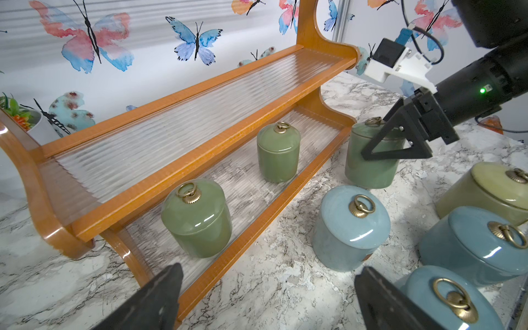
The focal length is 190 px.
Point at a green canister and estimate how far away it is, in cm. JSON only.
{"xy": [195, 211], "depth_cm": 20.7}
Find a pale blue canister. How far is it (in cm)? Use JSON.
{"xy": [440, 291], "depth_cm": 16.6}
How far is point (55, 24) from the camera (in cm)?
34.5
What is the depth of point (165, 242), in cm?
28.4
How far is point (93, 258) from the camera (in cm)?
27.0
